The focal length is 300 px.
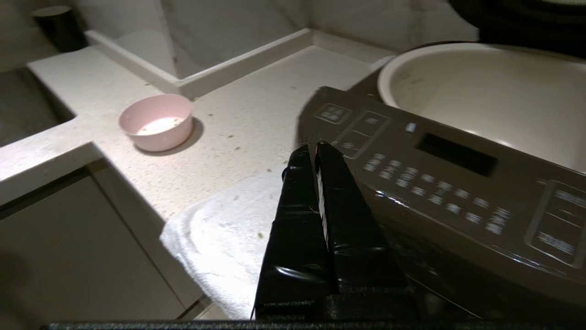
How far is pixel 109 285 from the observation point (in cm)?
73.2

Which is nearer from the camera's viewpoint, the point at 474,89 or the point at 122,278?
the point at 474,89

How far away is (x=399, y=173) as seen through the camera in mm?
173

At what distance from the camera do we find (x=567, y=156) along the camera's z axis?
337 millimetres

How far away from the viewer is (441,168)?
0.171 metres

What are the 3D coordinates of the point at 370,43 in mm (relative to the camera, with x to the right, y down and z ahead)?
(195, -312, 752)

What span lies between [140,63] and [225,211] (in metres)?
0.480

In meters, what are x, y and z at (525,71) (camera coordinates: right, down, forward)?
(0.282, -0.114, 0.356)

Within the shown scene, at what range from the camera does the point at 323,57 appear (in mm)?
781

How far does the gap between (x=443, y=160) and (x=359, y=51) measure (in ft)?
2.175

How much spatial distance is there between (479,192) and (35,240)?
720mm

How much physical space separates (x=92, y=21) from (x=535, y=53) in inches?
38.18

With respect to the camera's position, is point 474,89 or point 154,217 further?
point 154,217

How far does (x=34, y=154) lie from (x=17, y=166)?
32mm

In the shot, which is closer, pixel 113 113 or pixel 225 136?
pixel 225 136

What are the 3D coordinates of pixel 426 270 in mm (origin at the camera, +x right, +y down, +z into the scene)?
(74, 58, 163)

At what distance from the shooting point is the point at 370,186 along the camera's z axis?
170 millimetres

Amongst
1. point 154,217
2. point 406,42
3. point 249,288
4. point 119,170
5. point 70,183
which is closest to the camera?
point 249,288

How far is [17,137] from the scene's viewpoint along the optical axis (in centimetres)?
84.9

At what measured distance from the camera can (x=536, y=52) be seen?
34.7cm

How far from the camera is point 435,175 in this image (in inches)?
6.64

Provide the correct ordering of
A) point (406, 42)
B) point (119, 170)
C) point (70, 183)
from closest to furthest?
point (119, 170)
point (70, 183)
point (406, 42)

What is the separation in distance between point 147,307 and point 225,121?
2.176 ft
